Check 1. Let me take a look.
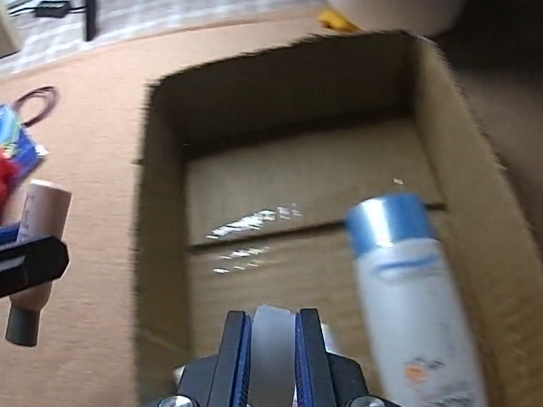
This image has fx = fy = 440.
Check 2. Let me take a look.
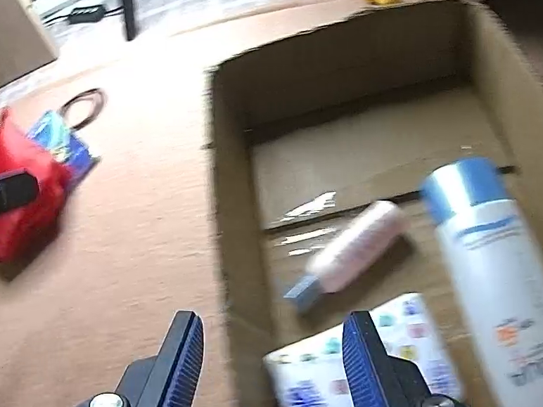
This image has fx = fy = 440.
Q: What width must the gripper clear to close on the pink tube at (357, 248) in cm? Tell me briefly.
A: The width of the pink tube at (357, 248) is 2.5 cm.
